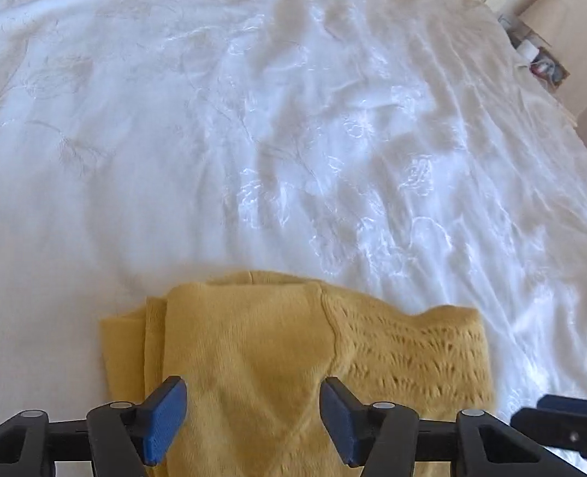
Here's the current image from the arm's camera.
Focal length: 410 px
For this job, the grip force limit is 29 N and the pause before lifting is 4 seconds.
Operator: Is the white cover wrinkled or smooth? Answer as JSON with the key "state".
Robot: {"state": "wrinkled"}
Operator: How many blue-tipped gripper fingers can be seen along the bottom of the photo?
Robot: Two blue-tipped gripper fingers can be seen.
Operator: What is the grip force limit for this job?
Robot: 29 N
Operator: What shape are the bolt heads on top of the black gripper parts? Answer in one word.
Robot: Round
Operator: depth of the folded yellow knit near [292, 355]
Measure in mm. Roughly is fine.
Robot: 190
